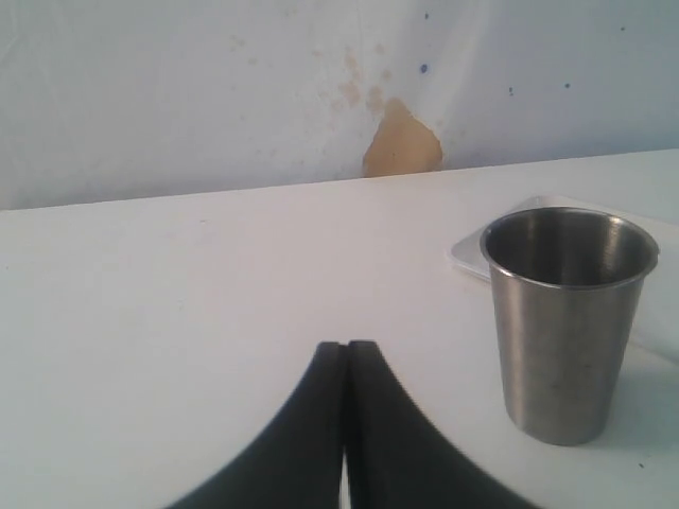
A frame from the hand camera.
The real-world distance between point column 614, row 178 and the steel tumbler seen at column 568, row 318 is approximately 45 cm.
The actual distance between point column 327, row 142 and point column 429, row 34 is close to 20 cm.
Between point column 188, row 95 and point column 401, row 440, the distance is 74 cm.
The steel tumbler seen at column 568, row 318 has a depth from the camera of 26 cm.
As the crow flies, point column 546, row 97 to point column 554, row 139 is 6 cm.
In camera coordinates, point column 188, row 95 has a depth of 75 cm.
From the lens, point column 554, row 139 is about 74 cm away.
